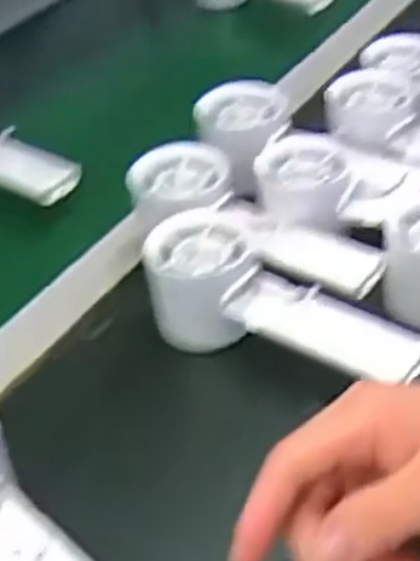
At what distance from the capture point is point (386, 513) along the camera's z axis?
0.999 ft

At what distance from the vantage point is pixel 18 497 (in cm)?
38.1

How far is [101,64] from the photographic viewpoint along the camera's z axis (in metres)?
0.925

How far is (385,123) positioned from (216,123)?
0.362 ft

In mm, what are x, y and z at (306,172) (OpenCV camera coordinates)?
(59, -65, 530)

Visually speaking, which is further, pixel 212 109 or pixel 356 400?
pixel 212 109

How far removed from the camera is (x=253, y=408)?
19.72 inches

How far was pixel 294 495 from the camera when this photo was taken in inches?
12.63

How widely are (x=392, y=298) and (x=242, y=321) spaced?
0.290 feet

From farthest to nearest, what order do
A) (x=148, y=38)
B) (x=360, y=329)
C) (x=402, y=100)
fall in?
(x=148, y=38), (x=402, y=100), (x=360, y=329)

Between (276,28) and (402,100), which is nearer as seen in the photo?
(402,100)

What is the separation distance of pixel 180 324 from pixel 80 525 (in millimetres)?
134

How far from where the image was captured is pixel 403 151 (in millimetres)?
572

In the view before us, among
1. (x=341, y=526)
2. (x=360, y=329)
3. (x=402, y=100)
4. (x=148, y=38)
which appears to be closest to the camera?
(x=341, y=526)

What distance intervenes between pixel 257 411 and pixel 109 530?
0.357 feet

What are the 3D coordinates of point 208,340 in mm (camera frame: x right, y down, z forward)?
(0, 33, 480)

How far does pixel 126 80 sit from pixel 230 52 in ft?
0.372

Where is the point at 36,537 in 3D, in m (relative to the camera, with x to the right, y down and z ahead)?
(-0.072, 0.108, 0.372)

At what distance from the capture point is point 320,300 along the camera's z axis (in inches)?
17.88

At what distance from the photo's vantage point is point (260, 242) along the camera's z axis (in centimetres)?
49.7

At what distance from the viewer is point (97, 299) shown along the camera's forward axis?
545mm

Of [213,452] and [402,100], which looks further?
[402,100]

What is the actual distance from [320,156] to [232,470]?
7.73 inches
